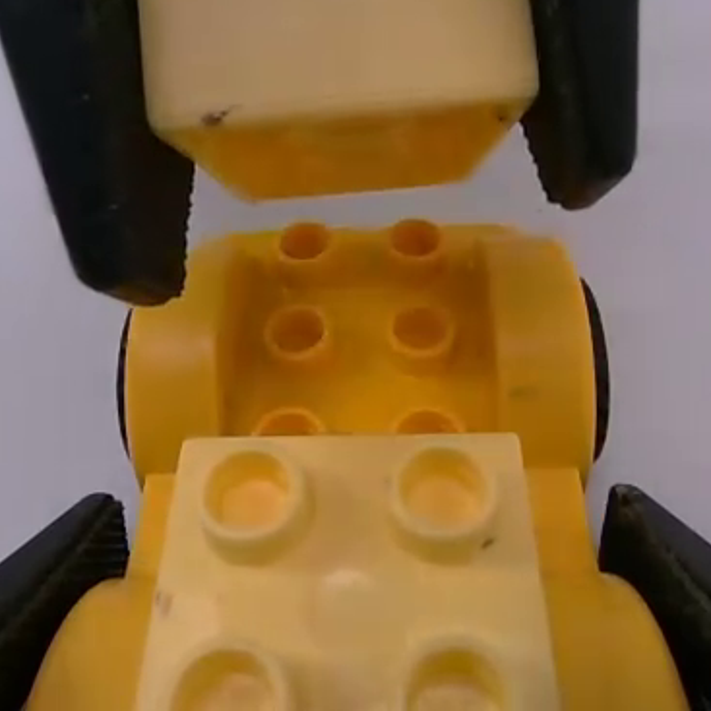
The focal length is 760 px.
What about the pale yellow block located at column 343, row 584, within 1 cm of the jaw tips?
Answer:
no
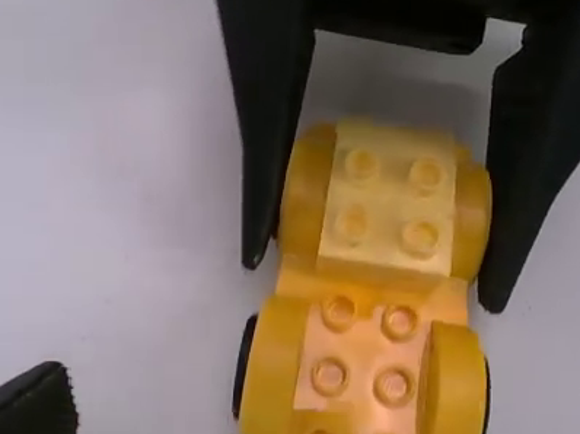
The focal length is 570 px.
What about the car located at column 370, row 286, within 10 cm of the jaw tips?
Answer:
yes
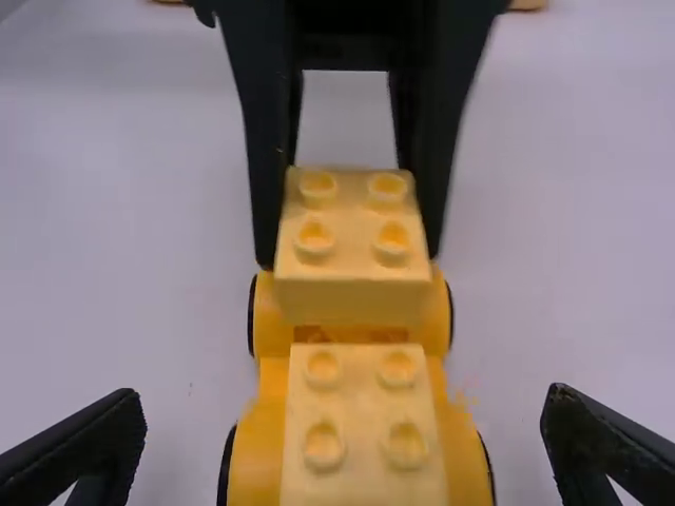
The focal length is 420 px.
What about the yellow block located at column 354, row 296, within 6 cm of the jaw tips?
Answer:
yes
